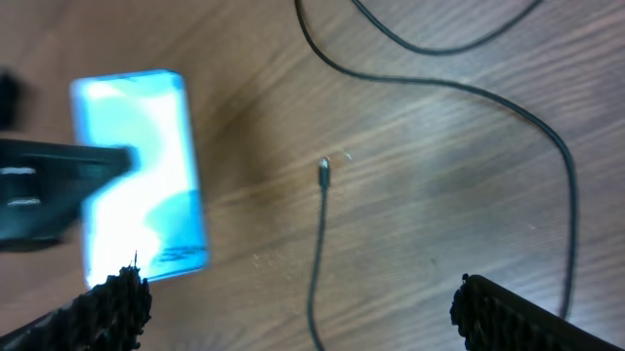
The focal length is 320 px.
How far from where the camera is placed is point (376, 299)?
1.097 ft

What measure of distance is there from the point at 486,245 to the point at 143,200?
0.961ft

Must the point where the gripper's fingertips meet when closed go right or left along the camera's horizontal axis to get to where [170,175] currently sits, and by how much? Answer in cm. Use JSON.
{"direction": "left", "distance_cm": 10.4}

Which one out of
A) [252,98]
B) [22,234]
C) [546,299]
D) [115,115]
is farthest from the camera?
[252,98]

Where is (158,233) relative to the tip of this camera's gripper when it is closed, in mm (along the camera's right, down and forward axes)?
(-110, 8, 135)

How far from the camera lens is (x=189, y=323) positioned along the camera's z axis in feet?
1.470

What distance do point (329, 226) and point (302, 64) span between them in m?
0.178

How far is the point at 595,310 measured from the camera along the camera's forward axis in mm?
260

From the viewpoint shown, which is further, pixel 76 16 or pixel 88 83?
pixel 76 16

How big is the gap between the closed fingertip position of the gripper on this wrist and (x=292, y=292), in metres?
0.300

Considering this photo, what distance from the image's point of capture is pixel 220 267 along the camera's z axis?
415mm

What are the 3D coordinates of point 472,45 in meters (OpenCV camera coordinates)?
(0.142, -0.113, 0.275)

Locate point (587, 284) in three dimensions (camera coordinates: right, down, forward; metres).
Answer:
(0.230, 0.091, 0.261)

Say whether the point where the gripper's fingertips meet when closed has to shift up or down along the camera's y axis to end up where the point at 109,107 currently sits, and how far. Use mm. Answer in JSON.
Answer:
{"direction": "up", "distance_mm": 85}

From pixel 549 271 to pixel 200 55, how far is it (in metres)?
0.432

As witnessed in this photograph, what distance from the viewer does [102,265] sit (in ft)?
0.728

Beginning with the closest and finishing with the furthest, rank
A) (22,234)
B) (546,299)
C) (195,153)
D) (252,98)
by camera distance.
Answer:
(22,234) → (546,299) → (252,98) → (195,153)

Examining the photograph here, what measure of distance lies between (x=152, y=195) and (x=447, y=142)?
254mm

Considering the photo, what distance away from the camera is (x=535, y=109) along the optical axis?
0.262 metres

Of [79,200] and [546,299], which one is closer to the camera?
[79,200]

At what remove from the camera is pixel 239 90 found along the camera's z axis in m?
0.375

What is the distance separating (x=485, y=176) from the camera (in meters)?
0.282

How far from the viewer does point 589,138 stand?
250 millimetres

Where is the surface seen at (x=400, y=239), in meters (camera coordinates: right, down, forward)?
(0.091, 0.065, 0.318)

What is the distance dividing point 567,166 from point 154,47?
0.480 meters

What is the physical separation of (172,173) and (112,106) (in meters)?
0.067
